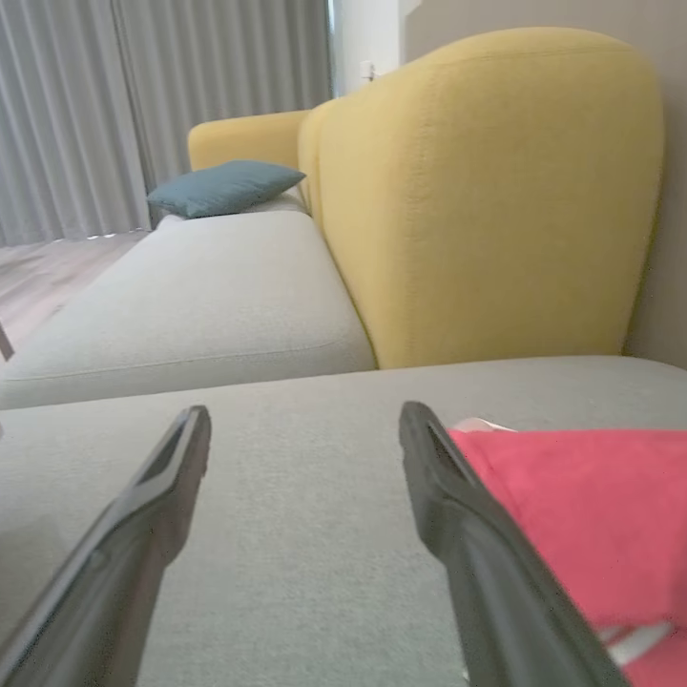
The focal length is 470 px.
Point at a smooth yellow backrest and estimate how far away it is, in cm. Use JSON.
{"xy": [489, 151], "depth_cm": 48.6}
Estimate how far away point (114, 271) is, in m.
1.052
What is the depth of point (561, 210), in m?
0.509
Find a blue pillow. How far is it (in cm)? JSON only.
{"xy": [235, 184], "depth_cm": 167.4}
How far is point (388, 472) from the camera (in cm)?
33.0
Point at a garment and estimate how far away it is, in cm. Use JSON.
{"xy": [676, 537], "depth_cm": 21.6}
